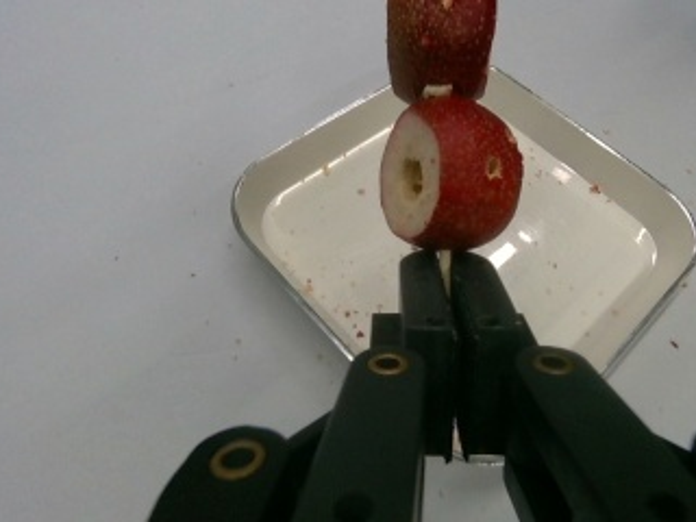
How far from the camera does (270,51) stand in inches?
10.28

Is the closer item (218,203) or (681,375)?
(681,375)

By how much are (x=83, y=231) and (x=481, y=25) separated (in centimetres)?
18.4

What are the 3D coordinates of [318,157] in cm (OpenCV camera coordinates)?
(-1.3, -4.6, 21.3)

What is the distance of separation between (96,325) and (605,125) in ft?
0.829

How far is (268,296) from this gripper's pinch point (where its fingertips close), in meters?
0.092

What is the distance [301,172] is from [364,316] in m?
0.073

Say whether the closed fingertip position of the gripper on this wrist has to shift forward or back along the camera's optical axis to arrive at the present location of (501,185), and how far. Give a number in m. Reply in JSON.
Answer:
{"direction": "back", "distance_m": 0.037}

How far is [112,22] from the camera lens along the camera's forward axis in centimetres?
27.2

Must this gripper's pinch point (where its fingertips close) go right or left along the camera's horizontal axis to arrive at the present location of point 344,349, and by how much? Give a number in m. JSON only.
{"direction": "left", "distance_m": 0.022}

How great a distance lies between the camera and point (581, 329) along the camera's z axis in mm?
175

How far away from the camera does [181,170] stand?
0.218 meters

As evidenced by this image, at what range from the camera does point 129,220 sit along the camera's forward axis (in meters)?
0.205

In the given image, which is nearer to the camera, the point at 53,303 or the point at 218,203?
the point at 53,303

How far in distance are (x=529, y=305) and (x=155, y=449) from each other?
0.143 metres

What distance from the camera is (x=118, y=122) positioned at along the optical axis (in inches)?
9.20

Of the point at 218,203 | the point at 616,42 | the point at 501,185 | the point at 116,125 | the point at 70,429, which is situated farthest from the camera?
the point at 616,42

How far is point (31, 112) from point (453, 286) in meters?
0.241

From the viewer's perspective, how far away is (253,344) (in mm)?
177

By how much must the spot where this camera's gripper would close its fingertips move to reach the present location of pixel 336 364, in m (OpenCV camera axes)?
(-0.025, 0.031, 0.062)

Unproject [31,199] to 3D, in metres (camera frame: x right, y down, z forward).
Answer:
(-0.134, -0.026, 0.211)

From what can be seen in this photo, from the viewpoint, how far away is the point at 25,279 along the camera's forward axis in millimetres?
192

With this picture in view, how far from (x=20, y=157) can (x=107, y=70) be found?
2.51 inches

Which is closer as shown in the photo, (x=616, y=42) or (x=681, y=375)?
(x=681, y=375)

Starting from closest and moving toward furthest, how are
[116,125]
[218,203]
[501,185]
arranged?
1. [501,185]
2. [218,203]
3. [116,125]

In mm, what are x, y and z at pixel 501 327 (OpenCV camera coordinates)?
(24, 10, 72)

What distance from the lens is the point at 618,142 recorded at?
23.0 cm
